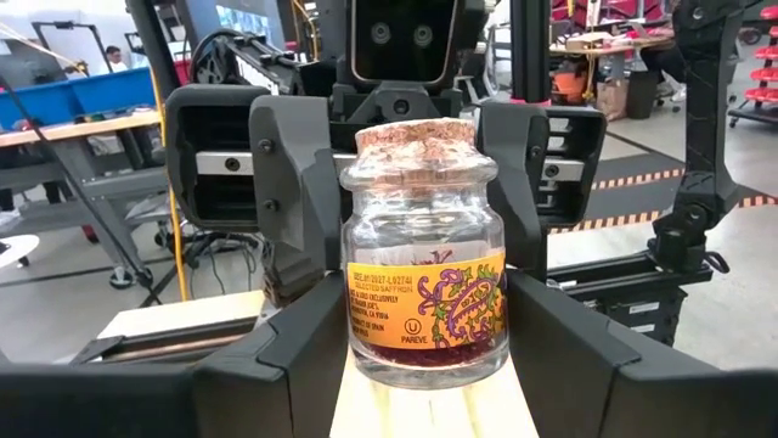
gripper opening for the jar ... 36mm
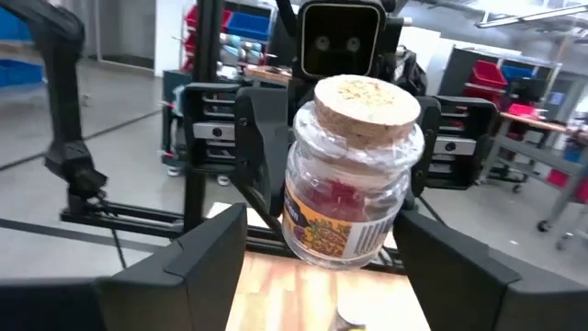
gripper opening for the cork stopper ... 27mm
